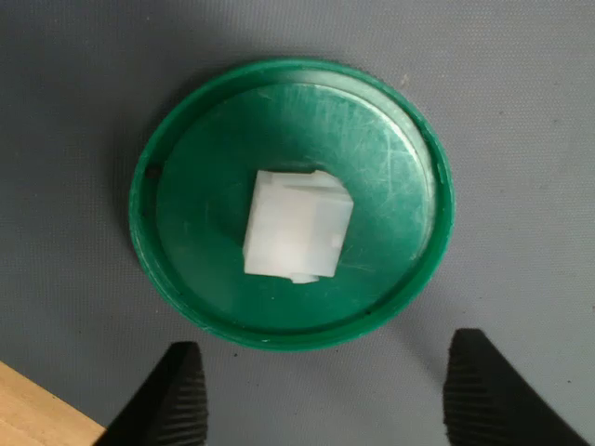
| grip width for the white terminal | 3cm |
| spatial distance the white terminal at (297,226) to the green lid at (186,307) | 4cm |
